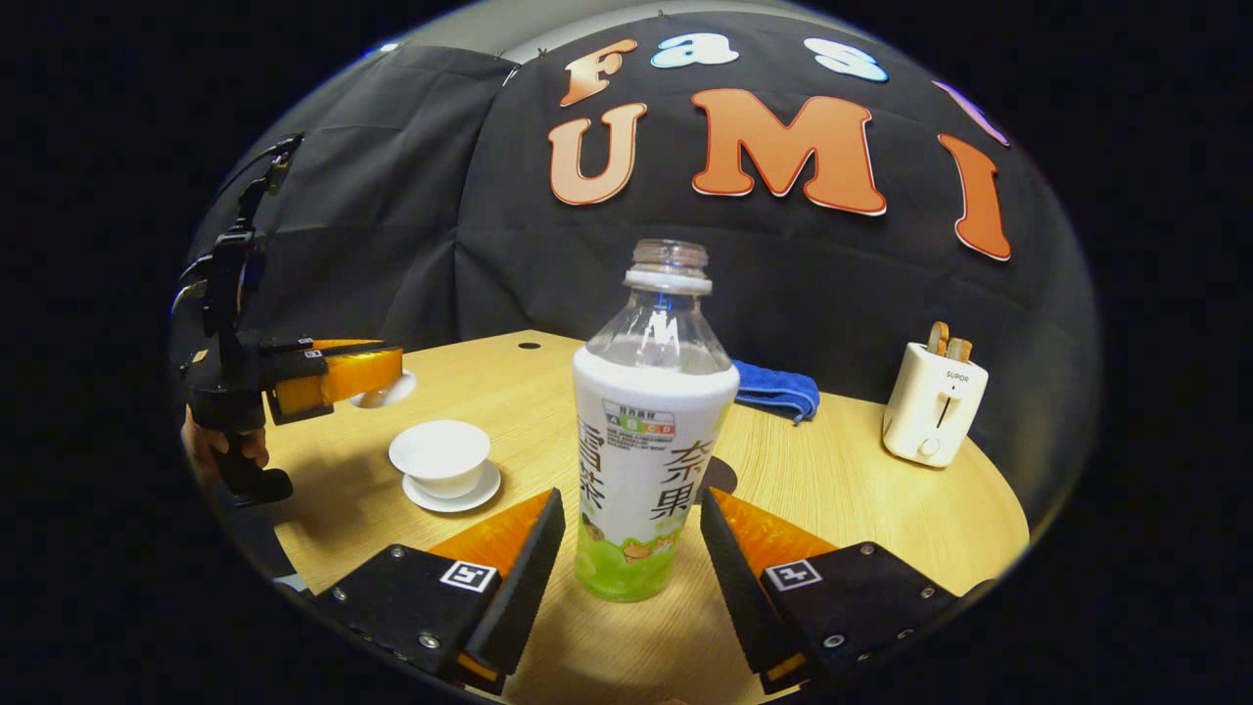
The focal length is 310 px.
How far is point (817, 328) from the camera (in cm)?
45.6
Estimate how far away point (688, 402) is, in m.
0.084
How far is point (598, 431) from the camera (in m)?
0.095
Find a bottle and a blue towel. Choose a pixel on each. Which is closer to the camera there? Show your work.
Bottle: at (654, 370), depth: about 8.8 cm
Blue towel: at (785, 390), depth: about 40.1 cm
Compare the depths: 8.8 < 40.1
Closer to the camera: bottle
